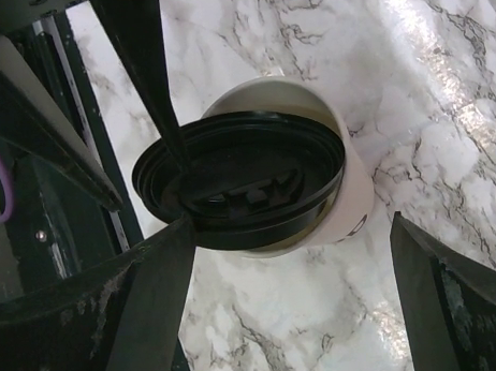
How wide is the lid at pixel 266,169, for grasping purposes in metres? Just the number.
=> 0.090
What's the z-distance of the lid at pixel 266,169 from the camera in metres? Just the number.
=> 0.196
